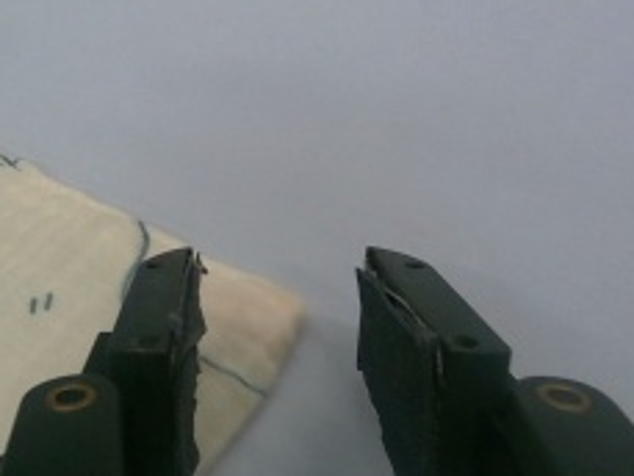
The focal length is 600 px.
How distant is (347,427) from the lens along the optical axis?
11.3 centimetres

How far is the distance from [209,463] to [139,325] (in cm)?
4.5

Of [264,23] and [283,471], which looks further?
[264,23]

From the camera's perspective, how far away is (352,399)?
11.6 cm

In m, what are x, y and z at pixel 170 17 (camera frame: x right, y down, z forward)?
(-0.043, -0.064, 0.172)

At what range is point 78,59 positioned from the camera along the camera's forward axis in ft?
0.53

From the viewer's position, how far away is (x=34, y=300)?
12.4cm

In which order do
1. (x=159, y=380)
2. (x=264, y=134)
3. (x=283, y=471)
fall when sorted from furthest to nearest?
(x=264, y=134) > (x=283, y=471) > (x=159, y=380)

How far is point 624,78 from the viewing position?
0.532 feet

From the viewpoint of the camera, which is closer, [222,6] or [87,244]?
[87,244]

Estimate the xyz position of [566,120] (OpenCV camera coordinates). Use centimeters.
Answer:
(5.9, -2.8, 15.5)

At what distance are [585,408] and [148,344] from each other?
0.05m

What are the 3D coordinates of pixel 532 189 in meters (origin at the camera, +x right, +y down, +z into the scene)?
(0.048, -0.011, 0.144)

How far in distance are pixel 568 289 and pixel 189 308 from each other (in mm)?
83

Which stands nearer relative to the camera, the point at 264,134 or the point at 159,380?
the point at 159,380

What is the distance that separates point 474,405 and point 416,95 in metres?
0.10

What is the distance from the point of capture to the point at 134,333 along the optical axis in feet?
0.24

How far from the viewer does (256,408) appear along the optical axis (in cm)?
11.4

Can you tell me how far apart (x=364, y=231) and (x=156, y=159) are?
5.3cm

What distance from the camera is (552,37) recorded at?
170 millimetres

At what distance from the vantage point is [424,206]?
14.0 centimetres

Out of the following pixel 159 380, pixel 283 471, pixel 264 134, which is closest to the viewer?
pixel 159 380

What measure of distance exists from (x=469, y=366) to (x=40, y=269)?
3.83 inches
